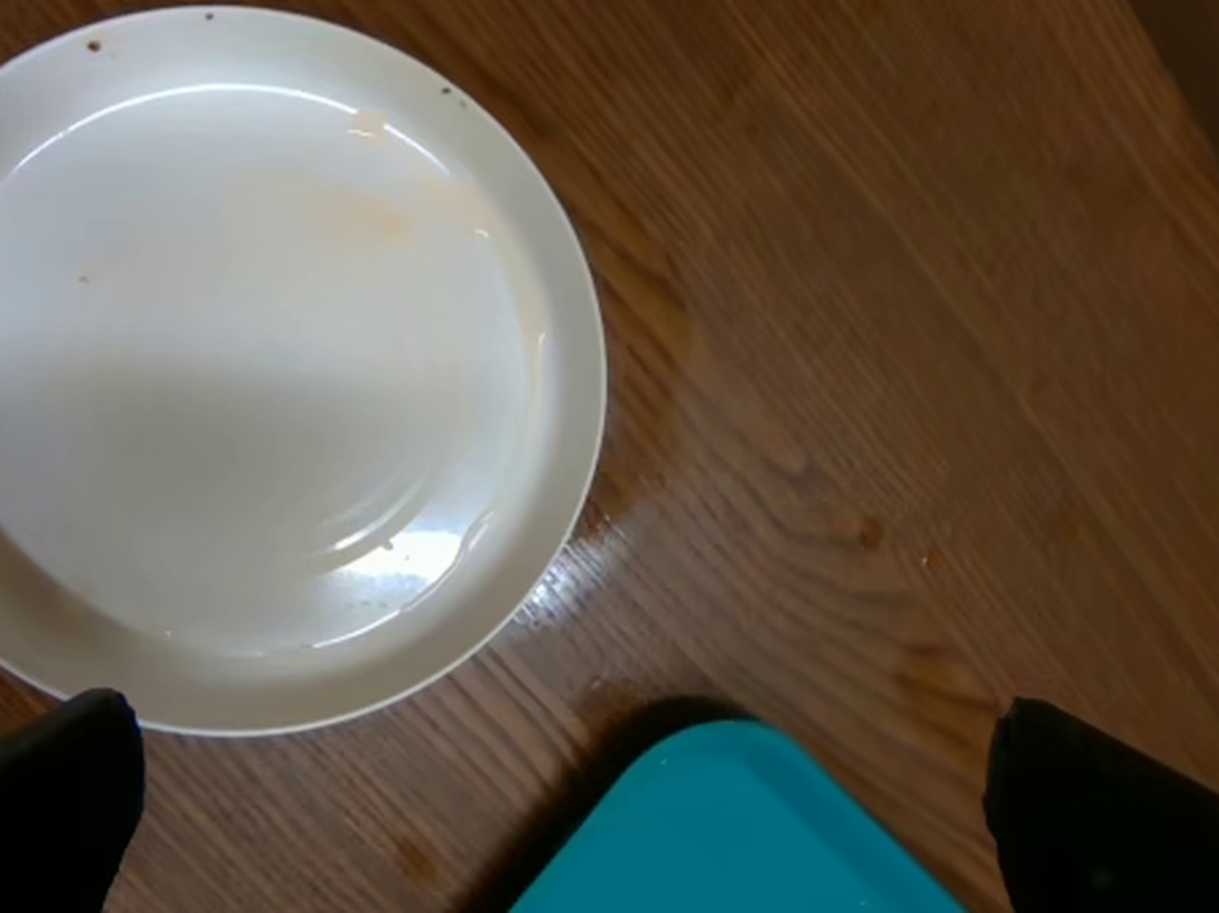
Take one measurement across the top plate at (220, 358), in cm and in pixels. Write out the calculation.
Actual size ≈ 18.5 cm
Edges: (220, 6), (220, 735)
Size in pixels = 735 - 6 = 729 px
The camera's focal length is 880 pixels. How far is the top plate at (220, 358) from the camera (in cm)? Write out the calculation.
Depth = focal length · actual size / size in pixels = 880 · 18.5 / 729 = 22.3 cm
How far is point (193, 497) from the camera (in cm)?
24.1
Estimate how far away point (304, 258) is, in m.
0.250
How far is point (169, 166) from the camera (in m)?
0.232
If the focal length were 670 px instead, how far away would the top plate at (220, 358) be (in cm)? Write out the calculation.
Depth = focal length · actual size / size in pixels = 670 · 18.5 / 729 = 17.0 cm
